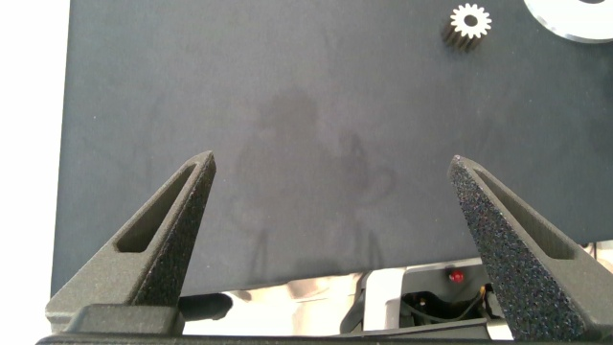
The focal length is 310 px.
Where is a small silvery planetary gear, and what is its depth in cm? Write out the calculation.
Position in the image: (466, 28)
Edge pixels: (451, 19), (484, 35)
Size in the image = √((484 - 451)² + (35 - 19)²) = 37 px
Real size ≈ 3.9 cm
Depth = focal length · real size / size in the image = 310 · 3.9 / 37 = 32.7 cm
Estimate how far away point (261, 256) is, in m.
0.298
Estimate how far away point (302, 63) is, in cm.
34.3
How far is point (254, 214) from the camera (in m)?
0.307
